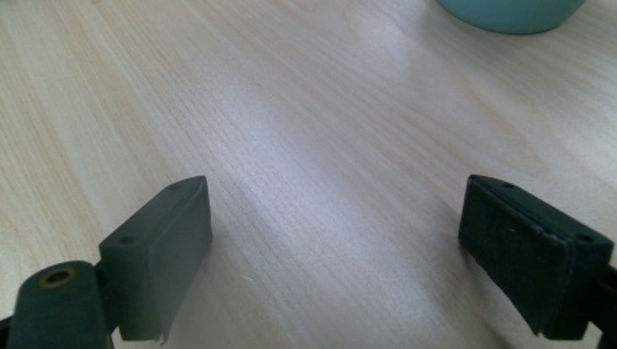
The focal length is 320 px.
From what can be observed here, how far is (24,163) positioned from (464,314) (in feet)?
0.523

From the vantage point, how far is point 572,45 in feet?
0.479

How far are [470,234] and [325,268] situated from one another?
0.142ft

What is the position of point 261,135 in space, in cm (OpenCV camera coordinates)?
(-1.8, -1.5, 12.3)

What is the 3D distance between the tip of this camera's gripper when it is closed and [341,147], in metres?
0.019

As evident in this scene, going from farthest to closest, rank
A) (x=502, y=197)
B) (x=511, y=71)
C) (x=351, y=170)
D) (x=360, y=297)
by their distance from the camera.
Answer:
(x=511, y=71) > (x=351, y=170) > (x=360, y=297) > (x=502, y=197)

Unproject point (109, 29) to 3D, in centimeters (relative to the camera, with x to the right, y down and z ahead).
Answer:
(-9.7, -7.1, 15.4)

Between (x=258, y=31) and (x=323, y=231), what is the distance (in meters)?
0.104

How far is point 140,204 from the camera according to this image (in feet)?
0.357

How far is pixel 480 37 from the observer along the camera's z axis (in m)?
0.149

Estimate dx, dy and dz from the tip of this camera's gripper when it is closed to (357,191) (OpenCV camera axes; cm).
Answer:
(0.8, -0.1, -0.1)

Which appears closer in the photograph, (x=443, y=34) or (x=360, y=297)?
(x=360, y=297)

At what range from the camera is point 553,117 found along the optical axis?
0.126 metres

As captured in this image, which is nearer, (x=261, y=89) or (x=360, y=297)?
(x=360, y=297)

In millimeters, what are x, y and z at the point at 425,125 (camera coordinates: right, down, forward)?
(46, -19, 125)

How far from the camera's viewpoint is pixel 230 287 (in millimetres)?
96

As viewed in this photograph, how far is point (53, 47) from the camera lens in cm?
14.8

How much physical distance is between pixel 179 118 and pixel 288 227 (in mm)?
64

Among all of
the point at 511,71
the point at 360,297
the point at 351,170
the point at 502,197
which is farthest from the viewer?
the point at 511,71

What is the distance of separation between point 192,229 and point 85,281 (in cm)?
2.5

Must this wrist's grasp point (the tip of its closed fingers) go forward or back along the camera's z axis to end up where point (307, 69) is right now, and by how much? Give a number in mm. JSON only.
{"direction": "forward", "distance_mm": 27}

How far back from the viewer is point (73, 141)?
0.121m

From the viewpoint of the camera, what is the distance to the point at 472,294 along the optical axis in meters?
0.095

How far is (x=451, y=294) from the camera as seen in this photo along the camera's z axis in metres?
0.095

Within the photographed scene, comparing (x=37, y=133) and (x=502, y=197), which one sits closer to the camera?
(x=502, y=197)

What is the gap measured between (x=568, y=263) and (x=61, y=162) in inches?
6.01

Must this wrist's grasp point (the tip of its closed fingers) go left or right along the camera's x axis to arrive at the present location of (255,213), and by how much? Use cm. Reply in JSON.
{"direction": "left", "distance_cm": 2.7}
